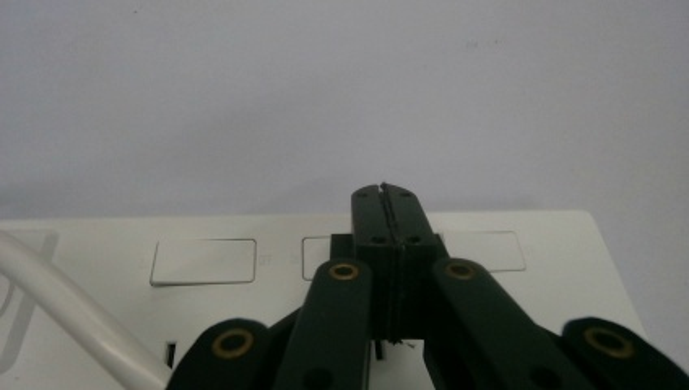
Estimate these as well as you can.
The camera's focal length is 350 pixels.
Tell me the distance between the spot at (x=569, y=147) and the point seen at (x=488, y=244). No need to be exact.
around 10 centimetres

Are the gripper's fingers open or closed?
Closed, or very nearly so.

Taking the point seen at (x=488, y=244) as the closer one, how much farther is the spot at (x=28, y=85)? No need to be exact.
around 4 centimetres

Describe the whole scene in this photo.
A dark gripper reaches in from the bottom of the view over a flat white panel or device marked with rectangular outlines. A thick white cable curves across the lower left. Behind the panel is a plain, pale grey surface.

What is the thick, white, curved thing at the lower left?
It looks like a white cable.

